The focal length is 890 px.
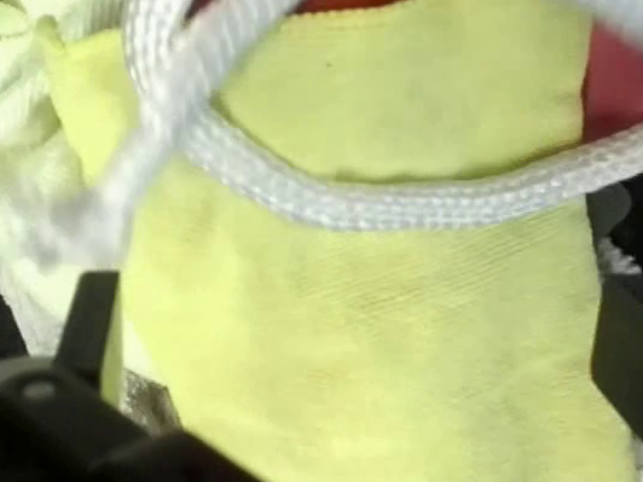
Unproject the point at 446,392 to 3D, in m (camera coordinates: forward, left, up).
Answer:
(0.280, -0.037, -0.045)

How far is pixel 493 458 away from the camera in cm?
29.2

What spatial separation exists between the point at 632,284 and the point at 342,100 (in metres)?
0.09

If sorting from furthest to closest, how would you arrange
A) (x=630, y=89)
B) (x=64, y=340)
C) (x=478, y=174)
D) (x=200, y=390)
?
(x=200, y=390), (x=630, y=89), (x=478, y=174), (x=64, y=340)

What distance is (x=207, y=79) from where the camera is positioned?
0.20 metres

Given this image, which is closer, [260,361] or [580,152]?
[580,152]

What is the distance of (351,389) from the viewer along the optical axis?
27.8 centimetres

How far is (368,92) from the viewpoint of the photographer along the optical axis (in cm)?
22.1

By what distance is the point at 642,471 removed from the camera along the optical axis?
352 millimetres

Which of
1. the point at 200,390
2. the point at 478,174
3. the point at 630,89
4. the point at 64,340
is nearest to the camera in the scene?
the point at 64,340

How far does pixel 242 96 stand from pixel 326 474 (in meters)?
0.14

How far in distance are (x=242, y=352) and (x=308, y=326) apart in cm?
2.5

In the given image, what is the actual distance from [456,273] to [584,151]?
49 mm

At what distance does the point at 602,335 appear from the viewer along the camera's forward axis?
6.60 inches

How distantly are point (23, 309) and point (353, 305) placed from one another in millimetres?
177

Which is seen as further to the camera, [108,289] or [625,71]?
[625,71]

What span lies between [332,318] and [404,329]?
21 millimetres

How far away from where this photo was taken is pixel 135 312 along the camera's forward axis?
0.948ft

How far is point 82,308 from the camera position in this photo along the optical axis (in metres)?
0.14

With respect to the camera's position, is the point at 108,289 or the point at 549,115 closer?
the point at 108,289

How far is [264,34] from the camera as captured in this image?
0.20 metres

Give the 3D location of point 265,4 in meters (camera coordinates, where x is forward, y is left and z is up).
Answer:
(0.195, 0.012, 0.053)

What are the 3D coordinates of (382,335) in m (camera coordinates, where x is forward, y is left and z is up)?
(0.270, -0.017, -0.028)
